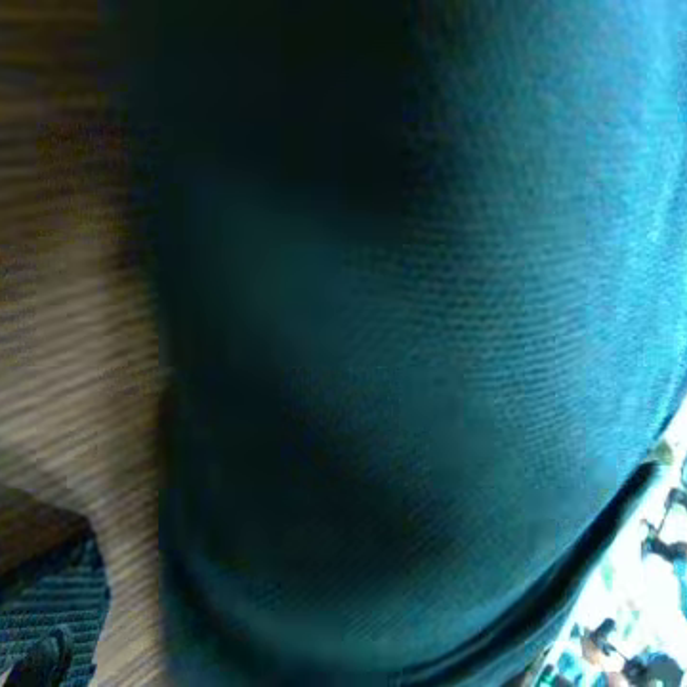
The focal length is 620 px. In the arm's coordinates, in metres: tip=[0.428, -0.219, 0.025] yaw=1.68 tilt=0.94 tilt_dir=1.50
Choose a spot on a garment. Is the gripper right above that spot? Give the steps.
Garment: at (468, 191)
Going straight down, the gripper lands at: (397, 564)
Offset right in the picture ≈ 0.005 m
Offset up in the picture ≈ 0.059 m
Picture right, in the arm's axes = (cos(yaw), sin(yaw)) = (cos(1.68), sin(1.68)) = (-0.109, 0.994)
Picture up, in the arm's axes = (-sin(yaw), cos(yaw)) = (-0.994, -0.109)
Move = offset right × picture right + offset up × picture up = 0.005 × (-0.109, 0.994) + 0.059 × (-0.994, -0.109) = (-0.059, -0.001) m
Goal = tip + move = (0.428, -0.219) + (-0.059, -0.001) = (0.369, -0.220) m
Length of the move = √((-0.059)² + (-0.001)²) = 0.059 m
Lined up (within 0.02 m)? 0.059 ≥ 0.02, so no
